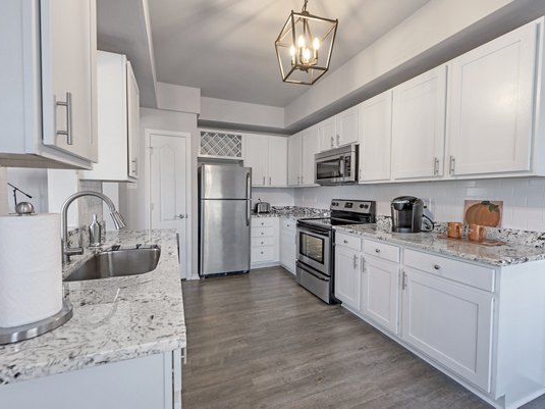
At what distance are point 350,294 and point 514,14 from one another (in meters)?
2.44

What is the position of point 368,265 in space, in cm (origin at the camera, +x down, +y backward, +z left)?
(56, -247, -87)

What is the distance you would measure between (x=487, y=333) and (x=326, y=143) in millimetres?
2632

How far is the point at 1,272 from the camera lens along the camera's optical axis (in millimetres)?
642

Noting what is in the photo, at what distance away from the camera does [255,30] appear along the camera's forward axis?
2443 millimetres

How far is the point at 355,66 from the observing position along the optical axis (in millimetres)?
2915

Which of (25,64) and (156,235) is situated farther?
(156,235)

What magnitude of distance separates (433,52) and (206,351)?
3011 mm

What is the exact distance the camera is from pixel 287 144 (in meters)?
4.78

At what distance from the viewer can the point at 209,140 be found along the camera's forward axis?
423cm

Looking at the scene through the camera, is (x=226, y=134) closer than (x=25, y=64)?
No

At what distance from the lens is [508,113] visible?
175 centimetres

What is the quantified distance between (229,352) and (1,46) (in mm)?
2176

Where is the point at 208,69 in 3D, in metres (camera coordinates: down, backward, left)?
(-1.64, -3.21, 0.79)

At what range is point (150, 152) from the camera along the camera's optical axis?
11.7 ft

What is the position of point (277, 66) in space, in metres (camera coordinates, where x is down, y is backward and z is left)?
(-1.63, -3.16, -0.05)

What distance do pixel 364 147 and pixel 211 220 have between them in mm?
2270

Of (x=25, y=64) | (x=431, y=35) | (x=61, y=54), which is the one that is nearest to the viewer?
(x=25, y=64)

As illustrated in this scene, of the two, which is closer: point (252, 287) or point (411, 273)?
point (411, 273)

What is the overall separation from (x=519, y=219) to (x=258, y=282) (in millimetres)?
2809

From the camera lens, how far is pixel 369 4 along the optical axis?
83.3 inches

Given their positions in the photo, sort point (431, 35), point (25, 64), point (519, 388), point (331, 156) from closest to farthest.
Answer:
point (25, 64)
point (519, 388)
point (431, 35)
point (331, 156)

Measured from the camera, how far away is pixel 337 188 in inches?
156
